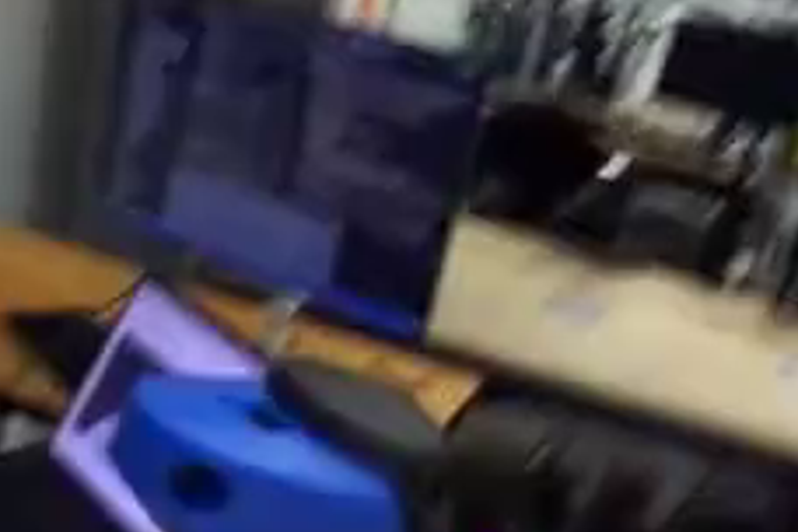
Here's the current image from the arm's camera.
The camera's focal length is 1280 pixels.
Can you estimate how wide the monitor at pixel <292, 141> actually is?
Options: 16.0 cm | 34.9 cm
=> 34.9 cm
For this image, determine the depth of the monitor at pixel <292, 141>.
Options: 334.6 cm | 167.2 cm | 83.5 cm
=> 167.2 cm
